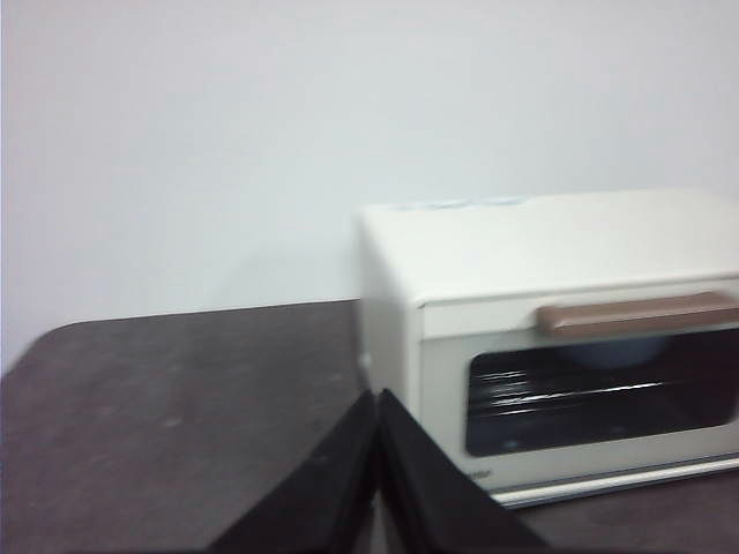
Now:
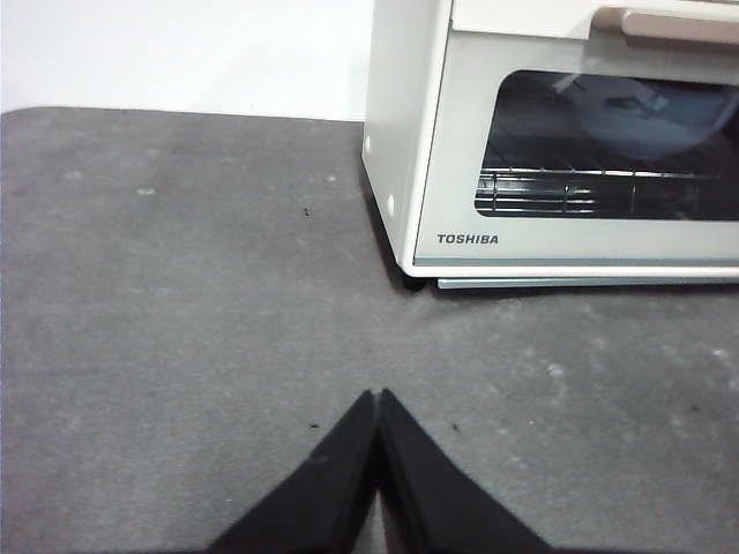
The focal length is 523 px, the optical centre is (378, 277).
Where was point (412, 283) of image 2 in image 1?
hidden
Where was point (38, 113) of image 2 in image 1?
[69, 334]
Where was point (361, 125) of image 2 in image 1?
[358, 305]
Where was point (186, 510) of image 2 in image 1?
out of view
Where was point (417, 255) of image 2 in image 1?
hidden
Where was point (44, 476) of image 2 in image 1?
out of view
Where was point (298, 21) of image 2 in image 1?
[295, 228]
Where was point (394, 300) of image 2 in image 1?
hidden
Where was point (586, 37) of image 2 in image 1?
[529, 326]
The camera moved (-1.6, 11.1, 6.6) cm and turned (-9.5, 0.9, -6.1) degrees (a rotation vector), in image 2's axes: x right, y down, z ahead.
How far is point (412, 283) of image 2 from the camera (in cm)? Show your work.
Same point in image 1: hidden, so can't triangulate
Depth by eye ≈ 38.0 cm
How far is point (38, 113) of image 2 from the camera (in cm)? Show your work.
Same point in image 1: (69, 334)
Lens distortion: small
Corrected for the turn = (69, 334) rotated by (9.5, -0.9, 6.1) degrees = (58, 213)
Parallax in y = 213 - 113 = 100 px
Pixels from centre = 213 - 277 = -64 px
Depth = (focal length * move down - pixels from centre * move ahead) / parallax = (523 * 11.1 - (-64) * 6.6) / 100 = (5805.3 - (-422.4)) / 100 = 6227.7 / 100 = 62.3 cm
